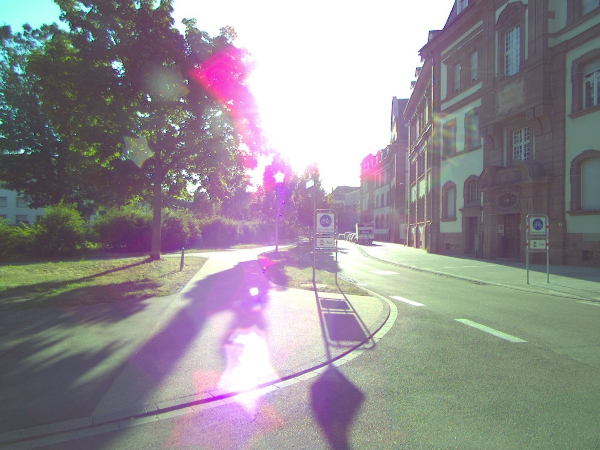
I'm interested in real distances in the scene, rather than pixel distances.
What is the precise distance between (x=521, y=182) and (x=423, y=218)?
49.8 ft

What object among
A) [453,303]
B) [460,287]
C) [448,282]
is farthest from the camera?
[448,282]

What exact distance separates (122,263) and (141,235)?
1016 cm

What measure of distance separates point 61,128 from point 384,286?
12.8 m

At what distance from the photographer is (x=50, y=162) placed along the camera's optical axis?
5227 cm

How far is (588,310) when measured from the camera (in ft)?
26.4

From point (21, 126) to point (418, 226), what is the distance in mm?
48394

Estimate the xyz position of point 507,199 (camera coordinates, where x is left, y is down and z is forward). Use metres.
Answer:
(-11.11, -1.30, 21.61)

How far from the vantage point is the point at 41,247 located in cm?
1702

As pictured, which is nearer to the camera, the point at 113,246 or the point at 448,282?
the point at 448,282

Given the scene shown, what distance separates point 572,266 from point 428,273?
663 cm

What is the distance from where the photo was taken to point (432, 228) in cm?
2969

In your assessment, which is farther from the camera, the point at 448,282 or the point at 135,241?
the point at 135,241

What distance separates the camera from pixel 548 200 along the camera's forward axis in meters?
19.7

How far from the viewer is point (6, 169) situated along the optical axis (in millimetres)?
44287

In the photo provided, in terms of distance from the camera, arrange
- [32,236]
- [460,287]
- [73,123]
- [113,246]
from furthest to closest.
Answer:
[113,246]
[32,236]
[73,123]
[460,287]

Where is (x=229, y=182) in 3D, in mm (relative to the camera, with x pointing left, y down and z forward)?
(3457, -1984, 18635)

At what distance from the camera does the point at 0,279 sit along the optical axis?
8954 mm

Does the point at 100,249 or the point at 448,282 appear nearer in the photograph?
the point at 448,282

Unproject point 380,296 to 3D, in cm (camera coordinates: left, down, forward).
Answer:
(-191, 165, 947)

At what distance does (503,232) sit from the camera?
2243 centimetres

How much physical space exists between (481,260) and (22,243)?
22.2m

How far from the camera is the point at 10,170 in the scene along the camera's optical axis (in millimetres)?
49037
